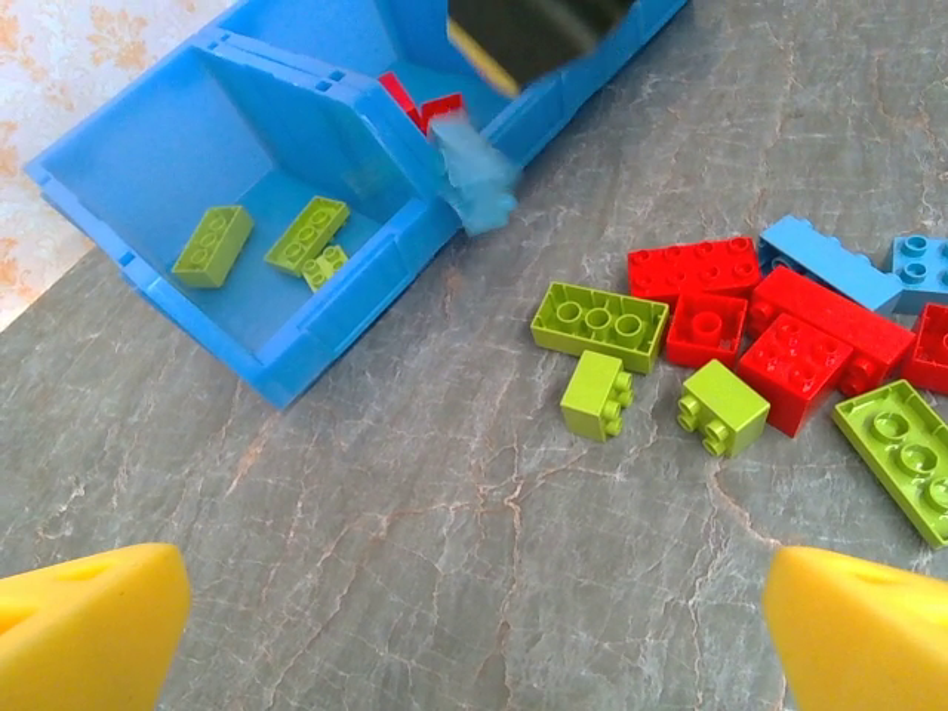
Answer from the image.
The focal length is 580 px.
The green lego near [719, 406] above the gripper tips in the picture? yes
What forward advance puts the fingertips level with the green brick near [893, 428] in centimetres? 14
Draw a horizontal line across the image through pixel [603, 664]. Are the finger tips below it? no
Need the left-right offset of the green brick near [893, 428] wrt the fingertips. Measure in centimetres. 18 to the right
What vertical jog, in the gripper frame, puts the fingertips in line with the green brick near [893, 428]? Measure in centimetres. 6 down
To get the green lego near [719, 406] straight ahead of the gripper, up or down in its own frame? down
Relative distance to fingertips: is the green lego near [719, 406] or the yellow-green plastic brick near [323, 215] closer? green lego
